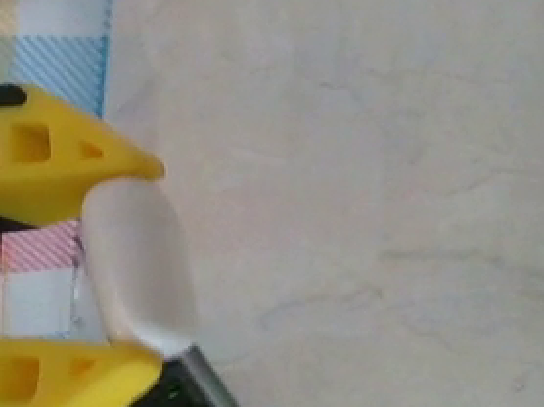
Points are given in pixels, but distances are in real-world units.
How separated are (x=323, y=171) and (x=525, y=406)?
163 millimetres

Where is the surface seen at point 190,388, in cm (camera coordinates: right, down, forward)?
(-6.1, 13.9, 56.8)

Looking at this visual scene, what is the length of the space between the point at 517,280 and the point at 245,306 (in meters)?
0.23

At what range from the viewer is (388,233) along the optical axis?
37.4 cm

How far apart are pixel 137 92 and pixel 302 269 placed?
0.28m

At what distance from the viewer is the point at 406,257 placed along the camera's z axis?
1.198ft

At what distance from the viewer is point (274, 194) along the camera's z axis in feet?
1.52

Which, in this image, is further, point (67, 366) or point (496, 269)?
point (496, 269)

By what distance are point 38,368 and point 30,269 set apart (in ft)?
2.27

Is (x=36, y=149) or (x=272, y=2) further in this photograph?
(x=272, y=2)

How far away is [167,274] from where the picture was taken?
6.84 inches

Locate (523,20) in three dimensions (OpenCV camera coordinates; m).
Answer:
(0.092, -0.067, 0.302)

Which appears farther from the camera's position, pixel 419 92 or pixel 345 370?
pixel 345 370

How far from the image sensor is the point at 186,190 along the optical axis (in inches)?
22.62

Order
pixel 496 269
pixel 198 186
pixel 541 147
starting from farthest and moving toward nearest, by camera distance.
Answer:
pixel 198 186 → pixel 496 269 → pixel 541 147

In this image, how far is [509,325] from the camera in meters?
0.31

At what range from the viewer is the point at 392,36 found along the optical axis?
1.200ft

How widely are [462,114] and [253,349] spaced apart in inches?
8.95

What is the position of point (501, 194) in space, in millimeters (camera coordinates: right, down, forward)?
(88, -3, 314)

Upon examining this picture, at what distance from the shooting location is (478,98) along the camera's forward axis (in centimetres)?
32.4

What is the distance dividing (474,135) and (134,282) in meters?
0.20

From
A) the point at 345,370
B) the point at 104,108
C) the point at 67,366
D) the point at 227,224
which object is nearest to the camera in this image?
the point at 67,366

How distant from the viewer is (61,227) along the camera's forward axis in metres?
0.83
